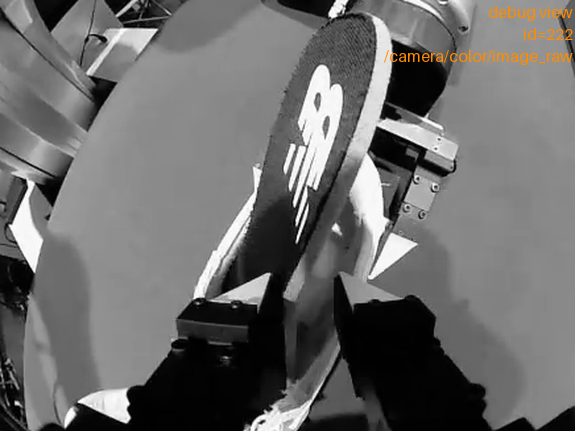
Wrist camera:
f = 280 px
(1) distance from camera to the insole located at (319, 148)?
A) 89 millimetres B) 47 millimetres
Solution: A
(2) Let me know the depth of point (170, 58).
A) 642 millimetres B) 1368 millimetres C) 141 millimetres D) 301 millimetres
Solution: D
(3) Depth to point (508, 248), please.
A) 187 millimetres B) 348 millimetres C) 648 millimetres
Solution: A
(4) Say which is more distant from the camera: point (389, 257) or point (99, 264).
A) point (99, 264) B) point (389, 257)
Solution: A
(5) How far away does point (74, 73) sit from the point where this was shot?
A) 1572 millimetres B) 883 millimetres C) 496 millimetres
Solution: C
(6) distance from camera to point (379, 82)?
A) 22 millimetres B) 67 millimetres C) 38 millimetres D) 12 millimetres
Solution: B
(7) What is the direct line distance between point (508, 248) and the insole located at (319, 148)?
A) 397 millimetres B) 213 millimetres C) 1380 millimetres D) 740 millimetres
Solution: B
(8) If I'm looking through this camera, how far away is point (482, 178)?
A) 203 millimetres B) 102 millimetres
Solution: A
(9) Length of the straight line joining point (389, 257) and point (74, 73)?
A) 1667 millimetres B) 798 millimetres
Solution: B
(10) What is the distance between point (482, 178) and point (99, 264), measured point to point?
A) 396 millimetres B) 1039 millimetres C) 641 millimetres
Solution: A
